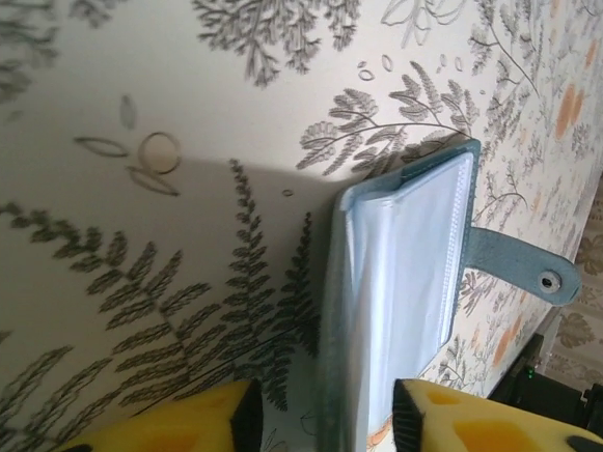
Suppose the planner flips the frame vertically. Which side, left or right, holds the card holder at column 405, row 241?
right
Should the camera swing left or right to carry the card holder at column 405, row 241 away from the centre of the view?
left
